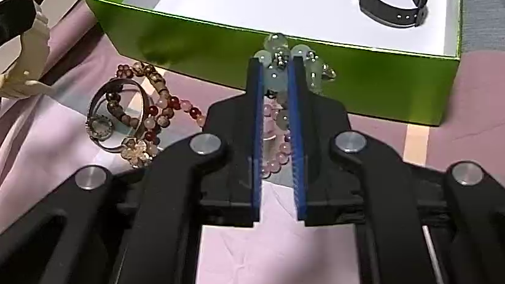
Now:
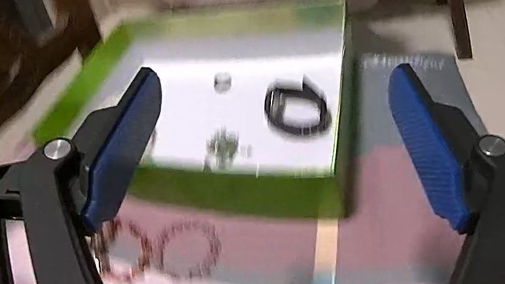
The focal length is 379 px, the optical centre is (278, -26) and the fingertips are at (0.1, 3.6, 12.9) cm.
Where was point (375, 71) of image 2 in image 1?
out of view
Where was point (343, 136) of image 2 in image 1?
[462, 22]
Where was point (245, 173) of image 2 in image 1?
[354, 47]
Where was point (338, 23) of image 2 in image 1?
out of view
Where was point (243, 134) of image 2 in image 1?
[328, 14]
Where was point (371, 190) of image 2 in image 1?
[467, 98]
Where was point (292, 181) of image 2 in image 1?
[414, 61]
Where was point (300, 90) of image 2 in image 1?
out of view
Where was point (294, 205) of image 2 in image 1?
[387, 100]
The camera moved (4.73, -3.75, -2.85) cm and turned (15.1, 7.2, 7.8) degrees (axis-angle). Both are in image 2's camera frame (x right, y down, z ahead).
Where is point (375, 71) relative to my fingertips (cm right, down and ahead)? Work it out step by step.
In image 1: out of view, so can't triangulate
Depth by eye ~ 36.7 cm
Right of the camera ~ 9.8 cm
Down from the camera ~ 9.8 cm
Offset = (right, down, depth) - fingertips = (9.8, 9.8, 36.7) - (0.1, 3.6, 12.9) = (9.7, 6.2, 23.8) cm
Would the fingertips close on that exact spot? no
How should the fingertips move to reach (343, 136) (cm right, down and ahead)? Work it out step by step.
In image 1: (462, 22)
Lens distortion: too large to triangulate
Depth by eye ~ 24.5 cm
Right of the camera ~ 4.6 cm
Down from the camera ~ 11.3 cm
Offset = (right, down, depth) - fingertips = (4.6, 11.3, 24.5) - (0.1, 3.6, 12.9) = (4.5, 7.7, 11.6) cm
Would the fingertips close on that exact spot? no
